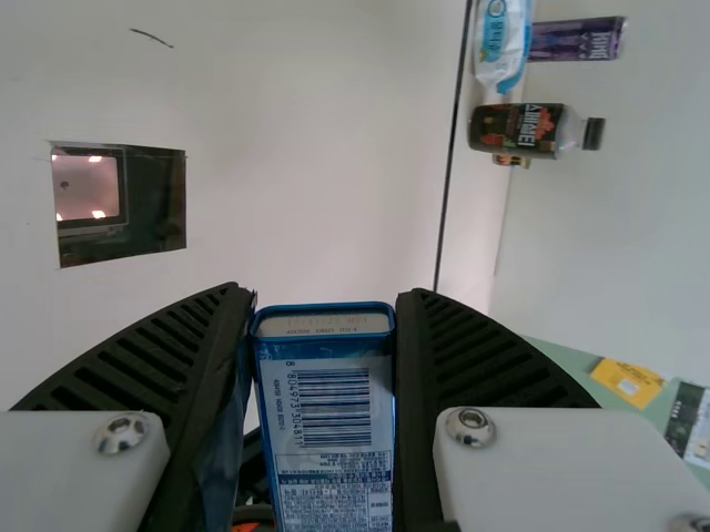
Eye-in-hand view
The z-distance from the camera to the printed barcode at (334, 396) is 112 millimeters.
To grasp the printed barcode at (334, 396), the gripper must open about 18 millimeters.
